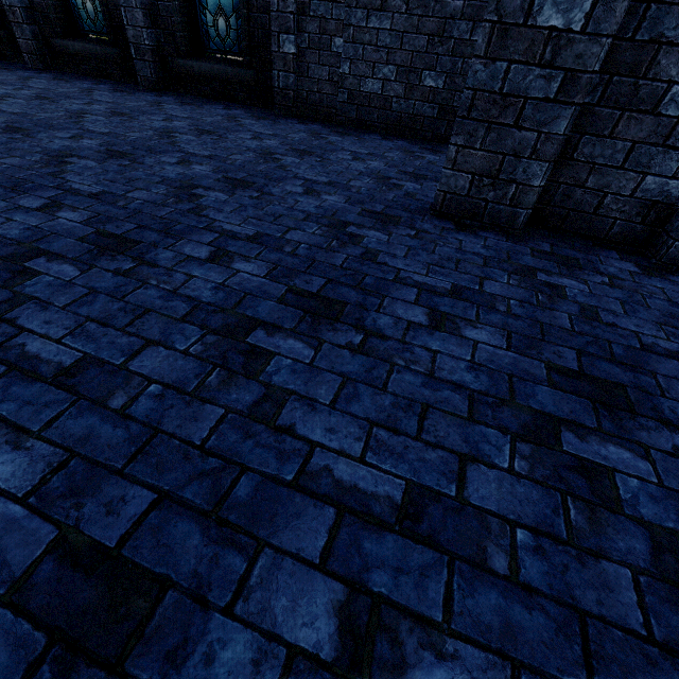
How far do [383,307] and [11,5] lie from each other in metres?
10.4

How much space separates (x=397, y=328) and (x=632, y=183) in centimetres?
257

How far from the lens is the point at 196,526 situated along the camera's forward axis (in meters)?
1.06

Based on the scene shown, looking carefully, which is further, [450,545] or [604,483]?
[604,483]

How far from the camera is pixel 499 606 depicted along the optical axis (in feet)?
3.23

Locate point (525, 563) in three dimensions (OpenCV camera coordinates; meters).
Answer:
(0.59, 0.71, 1.07)

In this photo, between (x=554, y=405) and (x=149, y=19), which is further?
(x=149, y=19)

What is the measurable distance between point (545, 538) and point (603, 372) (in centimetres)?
107

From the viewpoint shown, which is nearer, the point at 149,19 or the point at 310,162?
the point at 310,162

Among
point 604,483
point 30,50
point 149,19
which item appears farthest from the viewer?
point 30,50

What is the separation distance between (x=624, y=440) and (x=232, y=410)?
1680 mm

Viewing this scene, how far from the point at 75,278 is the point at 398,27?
5702 millimetres

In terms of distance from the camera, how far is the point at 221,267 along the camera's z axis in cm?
219

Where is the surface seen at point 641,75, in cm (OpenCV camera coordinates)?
(215, -188, 242)

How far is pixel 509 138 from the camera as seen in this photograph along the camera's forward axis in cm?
266

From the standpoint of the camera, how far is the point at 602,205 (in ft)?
9.66

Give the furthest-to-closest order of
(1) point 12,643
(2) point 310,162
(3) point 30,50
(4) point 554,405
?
(3) point 30,50, (2) point 310,162, (4) point 554,405, (1) point 12,643

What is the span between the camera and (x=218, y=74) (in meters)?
6.25

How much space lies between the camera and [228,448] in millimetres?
1270

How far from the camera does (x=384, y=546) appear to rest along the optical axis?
1.07 metres

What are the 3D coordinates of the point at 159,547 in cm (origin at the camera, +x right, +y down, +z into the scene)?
(-54, 62, 101)

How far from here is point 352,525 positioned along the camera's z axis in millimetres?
1109

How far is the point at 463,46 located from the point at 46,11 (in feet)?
27.1
